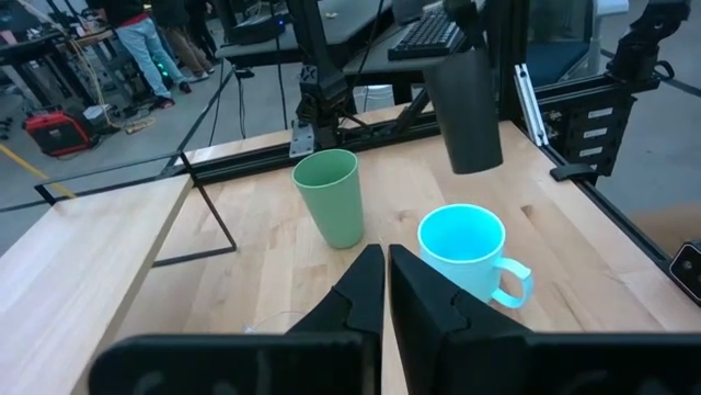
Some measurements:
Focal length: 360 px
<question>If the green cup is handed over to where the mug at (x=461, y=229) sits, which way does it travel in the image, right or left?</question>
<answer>right</answer>
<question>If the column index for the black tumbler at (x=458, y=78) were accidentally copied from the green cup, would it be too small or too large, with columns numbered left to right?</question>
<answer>too small</answer>
